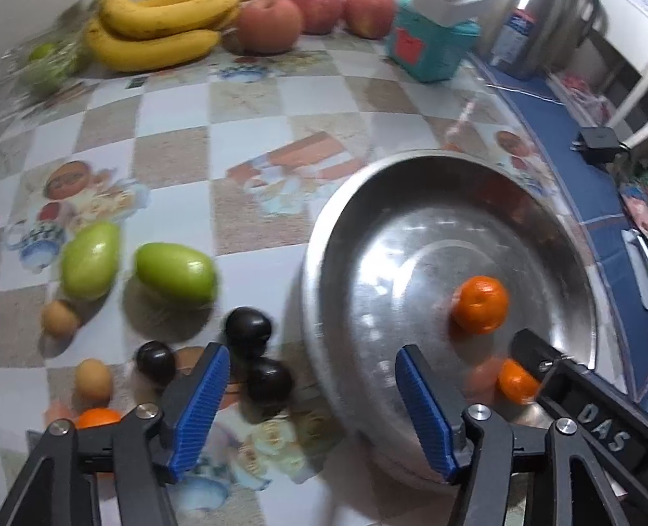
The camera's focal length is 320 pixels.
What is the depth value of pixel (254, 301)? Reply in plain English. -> That's 7.5 in.
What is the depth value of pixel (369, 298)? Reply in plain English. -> That's 7.8 in.
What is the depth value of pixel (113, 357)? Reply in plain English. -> That's 6.3 in.
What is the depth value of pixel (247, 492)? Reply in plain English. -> That's 5.6 in.
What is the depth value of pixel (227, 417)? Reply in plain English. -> That's 6.3 in.
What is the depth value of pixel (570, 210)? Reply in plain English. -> That's 10.8 in.
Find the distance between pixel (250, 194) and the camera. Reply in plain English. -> Around 8.6 in.
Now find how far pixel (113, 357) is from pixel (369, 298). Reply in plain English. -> Just about 6.5 in.
